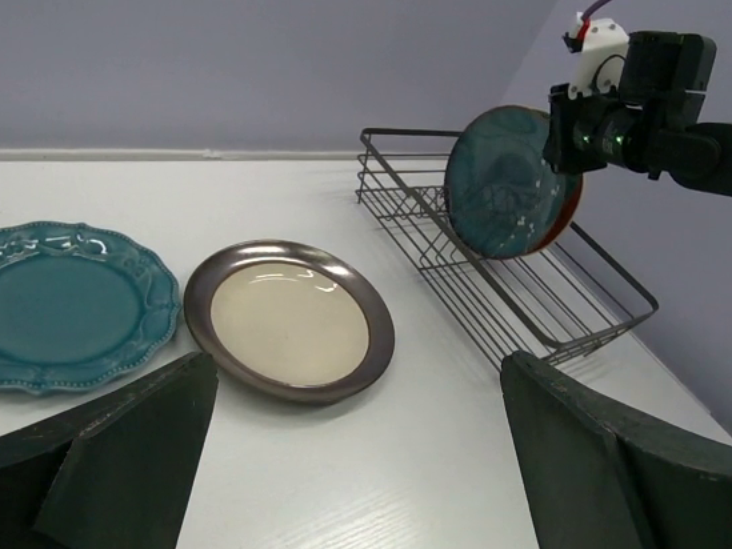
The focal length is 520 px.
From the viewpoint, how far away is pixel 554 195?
67.6cm

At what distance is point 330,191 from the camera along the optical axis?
2.583 feet

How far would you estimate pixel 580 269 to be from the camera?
0.886 metres

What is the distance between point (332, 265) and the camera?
2.046ft

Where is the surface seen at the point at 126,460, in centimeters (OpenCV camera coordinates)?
(-4.5, 3.5, 9.7)

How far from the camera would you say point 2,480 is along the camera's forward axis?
0.214ft

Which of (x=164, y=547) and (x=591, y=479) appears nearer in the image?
(x=591, y=479)

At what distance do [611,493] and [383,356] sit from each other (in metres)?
0.475

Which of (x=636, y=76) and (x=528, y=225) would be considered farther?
(x=528, y=225)

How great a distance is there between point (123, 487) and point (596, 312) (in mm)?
819

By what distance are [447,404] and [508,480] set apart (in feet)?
0.325

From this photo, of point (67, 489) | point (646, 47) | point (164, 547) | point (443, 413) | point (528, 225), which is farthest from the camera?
point (528, 225)

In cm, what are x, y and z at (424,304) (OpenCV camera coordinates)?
(7.6, 3.9, 67.0)

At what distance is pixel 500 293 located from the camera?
0.603m

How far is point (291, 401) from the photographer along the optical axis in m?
0.495

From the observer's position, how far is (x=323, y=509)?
0.429 meters

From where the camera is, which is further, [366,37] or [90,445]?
[366,37]

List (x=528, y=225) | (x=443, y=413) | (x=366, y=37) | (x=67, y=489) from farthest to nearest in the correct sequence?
1. (x=366, y=37)
2. (x=528, y=225)
3. (x=443, y=413)
4. (x=67, y=489)

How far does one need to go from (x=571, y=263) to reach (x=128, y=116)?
716 mm

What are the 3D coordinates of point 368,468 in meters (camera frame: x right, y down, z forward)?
(0.003, 0.179, 0.471)

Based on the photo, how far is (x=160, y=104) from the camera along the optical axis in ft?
2.267

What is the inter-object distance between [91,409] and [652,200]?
87.8 cm

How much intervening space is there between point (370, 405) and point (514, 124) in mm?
437
